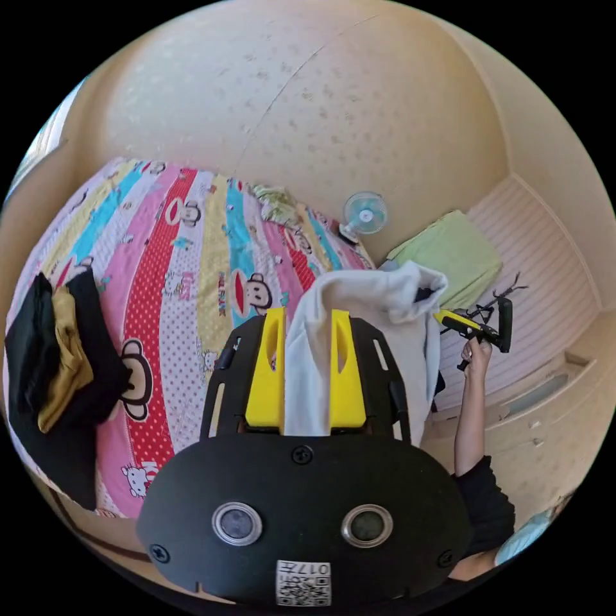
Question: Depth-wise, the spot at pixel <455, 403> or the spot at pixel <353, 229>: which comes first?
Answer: The spot at pixel <353, 229>, I think.

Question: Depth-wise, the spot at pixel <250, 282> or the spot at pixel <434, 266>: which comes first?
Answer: The spot at pixel <250, 282>, I think.

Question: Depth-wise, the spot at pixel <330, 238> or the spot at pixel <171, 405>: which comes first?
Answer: The spot at pixel <171, 405>, I think.

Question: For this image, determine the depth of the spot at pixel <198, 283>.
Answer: Around 0.58 meters.

